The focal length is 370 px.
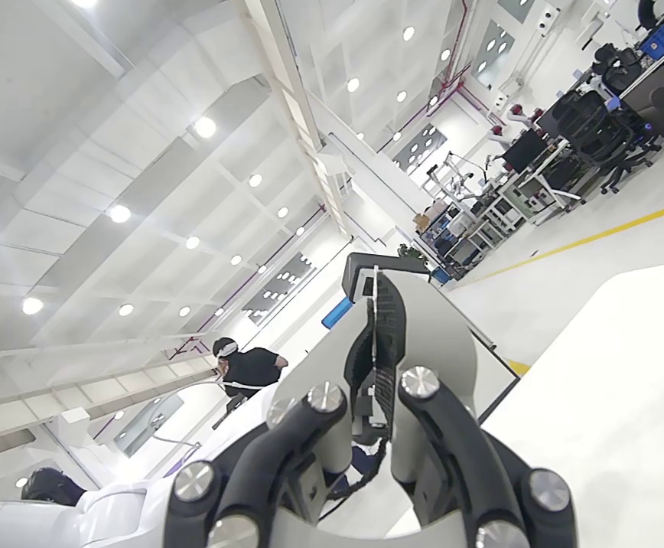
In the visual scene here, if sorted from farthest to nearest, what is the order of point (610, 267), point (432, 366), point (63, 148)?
point (63, 148) → point (610, 267) → point (432, 366)

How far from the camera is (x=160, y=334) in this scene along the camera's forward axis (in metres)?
6.38

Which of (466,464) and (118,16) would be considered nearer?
(466,464)

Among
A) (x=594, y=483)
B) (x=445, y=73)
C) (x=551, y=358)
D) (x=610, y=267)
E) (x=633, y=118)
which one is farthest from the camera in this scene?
(x=445, y=73)

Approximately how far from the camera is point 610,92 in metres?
3.58

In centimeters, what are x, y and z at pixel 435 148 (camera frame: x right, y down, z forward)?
(175.7, -211.6, 619.4)

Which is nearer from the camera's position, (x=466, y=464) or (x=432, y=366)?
(x=466, y=464)

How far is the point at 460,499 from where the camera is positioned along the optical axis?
6.4 centimetres

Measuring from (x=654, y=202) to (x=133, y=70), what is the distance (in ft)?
13.67

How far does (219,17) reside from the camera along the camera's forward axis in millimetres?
3036

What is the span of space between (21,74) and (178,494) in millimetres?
3606

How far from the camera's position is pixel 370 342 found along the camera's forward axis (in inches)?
4.55

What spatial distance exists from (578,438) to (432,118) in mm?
6705

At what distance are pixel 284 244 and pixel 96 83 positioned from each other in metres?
4.00

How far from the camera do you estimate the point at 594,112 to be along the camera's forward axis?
3.66 meters

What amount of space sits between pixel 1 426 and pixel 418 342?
587.5 cm

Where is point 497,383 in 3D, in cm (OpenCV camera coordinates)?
(100.0, 65.1, 211.7)

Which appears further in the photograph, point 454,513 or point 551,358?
point 551,358

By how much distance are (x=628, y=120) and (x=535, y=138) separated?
0.98 m

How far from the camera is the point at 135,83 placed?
2986mm

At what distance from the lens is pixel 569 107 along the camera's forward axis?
3796mm

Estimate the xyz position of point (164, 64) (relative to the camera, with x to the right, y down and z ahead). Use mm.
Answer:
(-1319, -1662, 2979)

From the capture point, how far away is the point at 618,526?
0.749 feet
